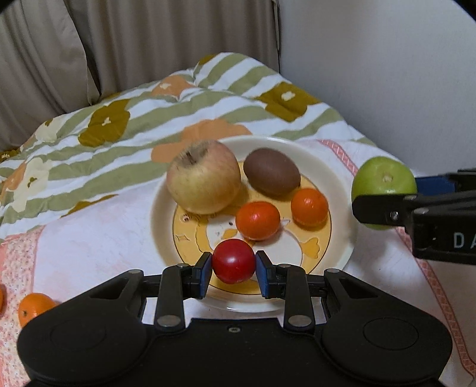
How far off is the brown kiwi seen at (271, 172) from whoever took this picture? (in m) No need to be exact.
0.22 metres

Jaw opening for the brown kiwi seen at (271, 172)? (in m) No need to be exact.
0.05 metres

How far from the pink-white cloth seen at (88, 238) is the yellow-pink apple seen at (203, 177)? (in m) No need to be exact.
0.17 metres

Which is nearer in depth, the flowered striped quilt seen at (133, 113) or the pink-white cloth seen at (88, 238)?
The pink-white cloth

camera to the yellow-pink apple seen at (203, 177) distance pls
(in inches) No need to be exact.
7 inches

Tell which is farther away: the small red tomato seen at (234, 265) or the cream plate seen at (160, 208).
The cream plate

